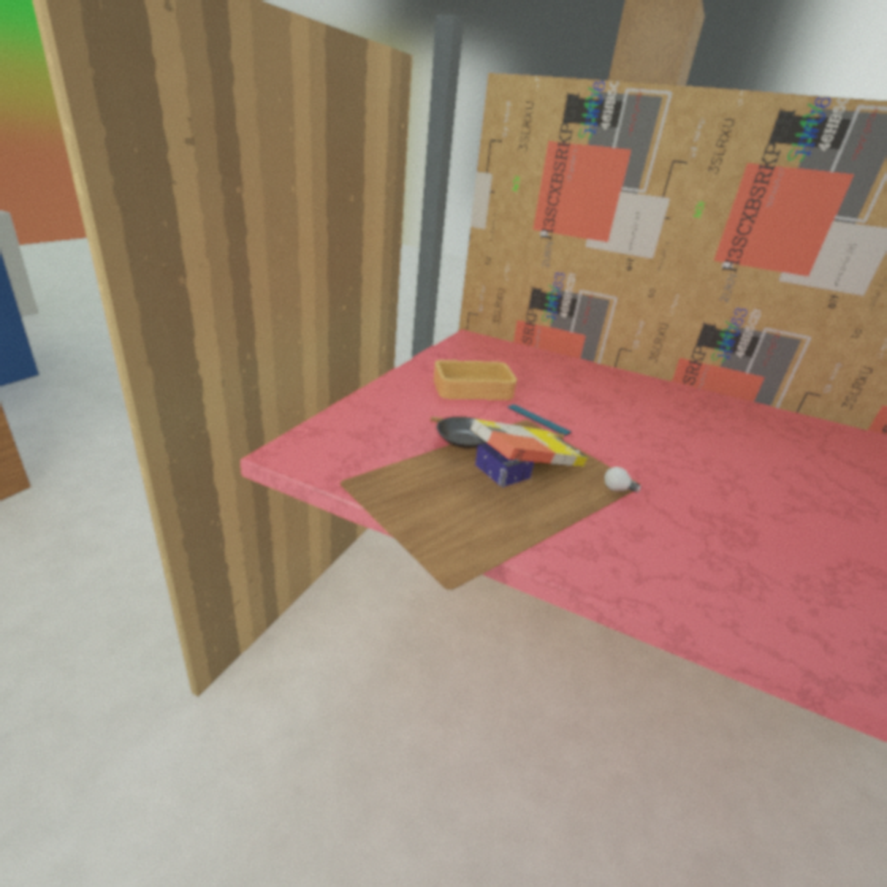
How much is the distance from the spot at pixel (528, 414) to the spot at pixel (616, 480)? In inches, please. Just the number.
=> 9.1
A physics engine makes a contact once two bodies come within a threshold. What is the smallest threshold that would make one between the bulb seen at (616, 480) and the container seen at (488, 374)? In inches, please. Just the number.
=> 10.6
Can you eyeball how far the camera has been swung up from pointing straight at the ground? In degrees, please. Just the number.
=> 60
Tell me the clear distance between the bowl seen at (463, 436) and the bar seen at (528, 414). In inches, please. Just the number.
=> 4.2
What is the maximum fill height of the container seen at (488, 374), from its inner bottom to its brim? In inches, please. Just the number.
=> 1.1
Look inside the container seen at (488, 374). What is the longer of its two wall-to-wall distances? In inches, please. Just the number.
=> 4.9
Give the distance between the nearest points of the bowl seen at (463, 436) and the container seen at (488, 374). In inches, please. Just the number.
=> 4.1
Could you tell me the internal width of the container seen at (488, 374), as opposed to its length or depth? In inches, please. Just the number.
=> 3.2
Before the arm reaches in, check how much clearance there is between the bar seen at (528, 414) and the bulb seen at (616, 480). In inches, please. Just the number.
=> 5.1
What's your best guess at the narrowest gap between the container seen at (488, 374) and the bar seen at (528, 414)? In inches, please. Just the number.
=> 0.9
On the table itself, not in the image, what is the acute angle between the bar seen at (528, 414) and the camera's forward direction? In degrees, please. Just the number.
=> 49
